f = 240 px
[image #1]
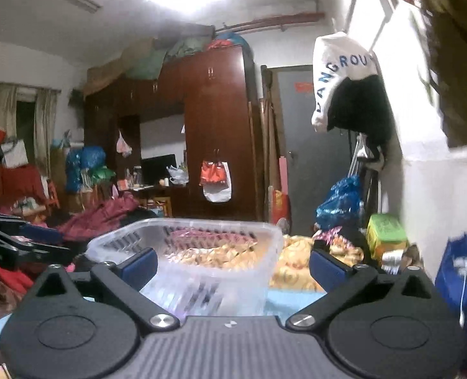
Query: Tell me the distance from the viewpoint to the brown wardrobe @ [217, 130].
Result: 2.53m
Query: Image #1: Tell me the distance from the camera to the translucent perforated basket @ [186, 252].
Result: 0.44m
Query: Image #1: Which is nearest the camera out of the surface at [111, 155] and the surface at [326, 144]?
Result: the surface at [326, 144]
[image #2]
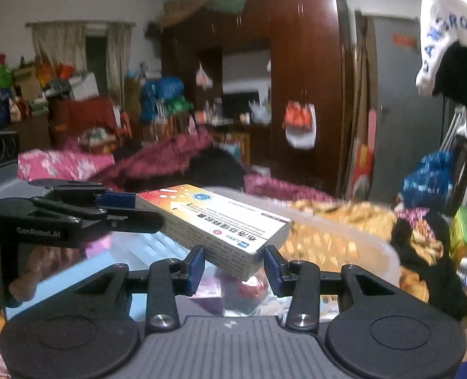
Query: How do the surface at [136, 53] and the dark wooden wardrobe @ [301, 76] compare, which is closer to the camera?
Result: the dark wooden wardrobe @ [301, 76]
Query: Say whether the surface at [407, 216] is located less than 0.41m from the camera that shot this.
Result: no
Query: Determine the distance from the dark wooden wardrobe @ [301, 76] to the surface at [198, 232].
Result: 2.36m
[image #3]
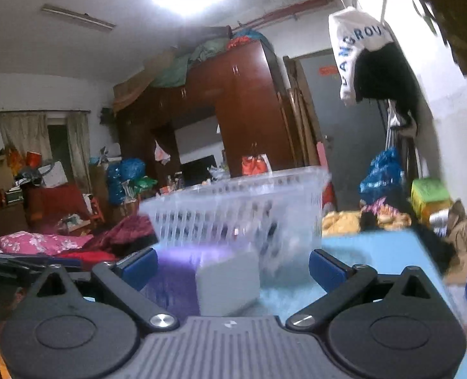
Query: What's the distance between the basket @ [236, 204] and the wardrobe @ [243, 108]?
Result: 2.46m
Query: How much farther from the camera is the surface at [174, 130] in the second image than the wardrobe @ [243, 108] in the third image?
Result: 0.43m
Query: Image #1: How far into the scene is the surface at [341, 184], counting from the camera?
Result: 1.60m
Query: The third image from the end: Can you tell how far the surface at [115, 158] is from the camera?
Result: 3.00m
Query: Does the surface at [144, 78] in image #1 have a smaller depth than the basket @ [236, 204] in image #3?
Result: no
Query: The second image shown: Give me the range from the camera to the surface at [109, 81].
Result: 3.00m
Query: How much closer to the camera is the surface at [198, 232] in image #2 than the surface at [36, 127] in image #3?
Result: 2.46m
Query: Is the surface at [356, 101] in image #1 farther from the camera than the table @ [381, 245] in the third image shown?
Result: yes
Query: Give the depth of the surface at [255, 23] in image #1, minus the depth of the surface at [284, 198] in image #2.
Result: 1.41m
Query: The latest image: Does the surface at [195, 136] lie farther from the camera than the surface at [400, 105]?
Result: yes
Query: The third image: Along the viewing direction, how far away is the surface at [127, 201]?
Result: 3.09m
